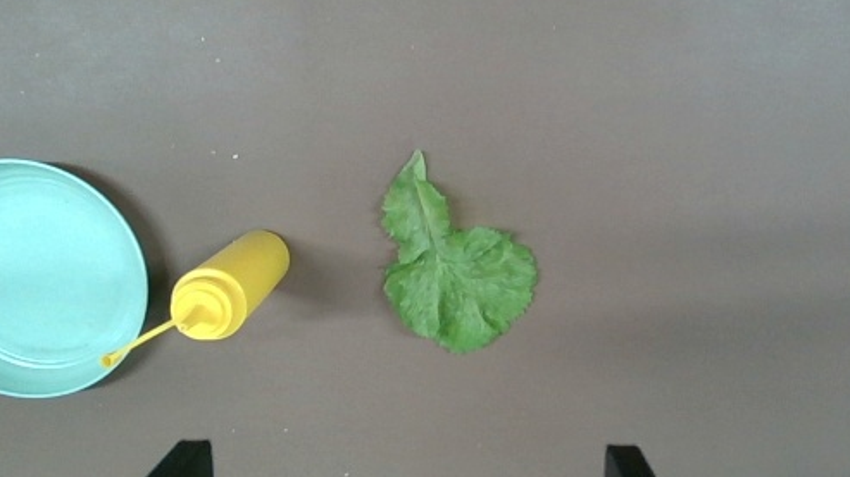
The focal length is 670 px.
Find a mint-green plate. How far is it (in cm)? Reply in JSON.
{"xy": [25, 266], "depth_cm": 54.8}
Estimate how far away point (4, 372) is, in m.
0.553
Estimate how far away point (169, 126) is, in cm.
53.6
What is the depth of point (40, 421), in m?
0.577
